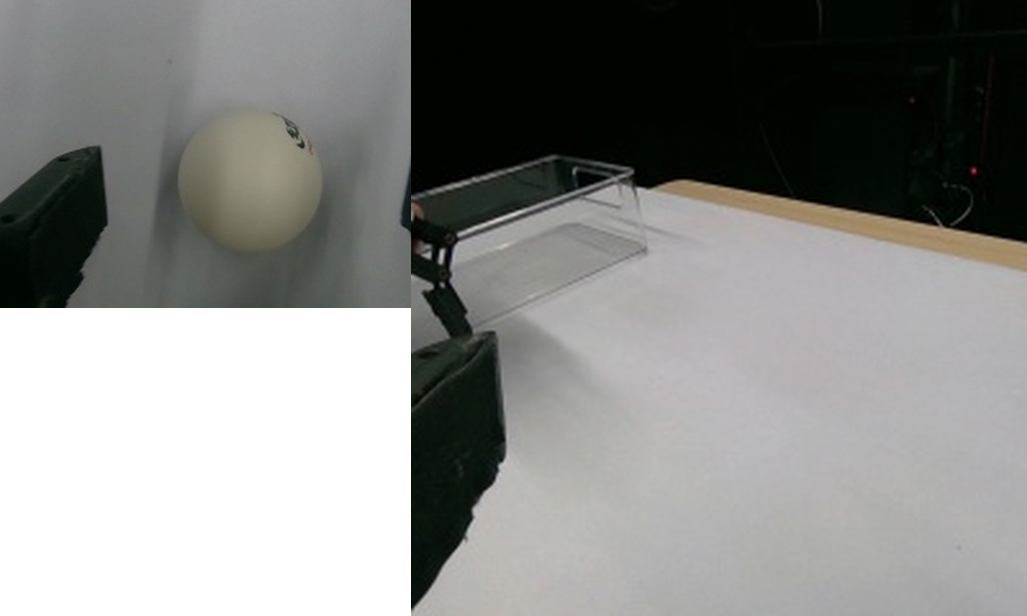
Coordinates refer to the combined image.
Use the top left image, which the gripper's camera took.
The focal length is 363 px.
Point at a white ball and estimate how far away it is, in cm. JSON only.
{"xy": [250, 184], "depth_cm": 8.9}
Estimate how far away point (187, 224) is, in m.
0.129
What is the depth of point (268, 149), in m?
0.089
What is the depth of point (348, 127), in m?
0.123
